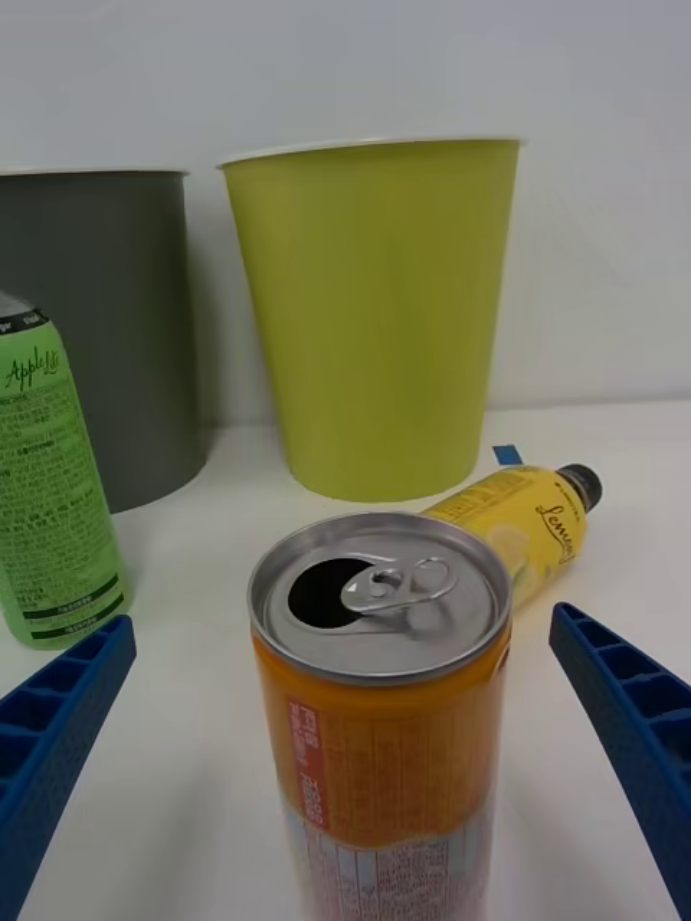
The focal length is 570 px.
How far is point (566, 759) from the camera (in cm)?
21.8
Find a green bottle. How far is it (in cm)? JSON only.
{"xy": [49, 491], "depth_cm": 25.9}
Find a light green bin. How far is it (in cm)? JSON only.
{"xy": [379, 311], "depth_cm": 33.8}
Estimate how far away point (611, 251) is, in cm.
49.3
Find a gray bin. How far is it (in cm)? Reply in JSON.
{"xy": [101, 333], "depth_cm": 36.4}
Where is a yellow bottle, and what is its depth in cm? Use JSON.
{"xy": [513, 527], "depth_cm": 26.6}
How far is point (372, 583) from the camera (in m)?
0.116
